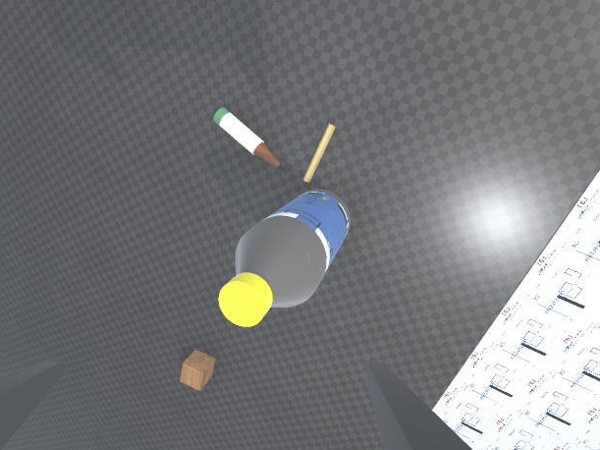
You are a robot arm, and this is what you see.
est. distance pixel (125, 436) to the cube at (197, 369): 11 inches
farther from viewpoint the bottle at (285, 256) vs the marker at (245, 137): the marker
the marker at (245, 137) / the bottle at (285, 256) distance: 7 inches
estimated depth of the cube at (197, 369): 18 inches
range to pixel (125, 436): 24 inches
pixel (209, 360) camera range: 19 inches
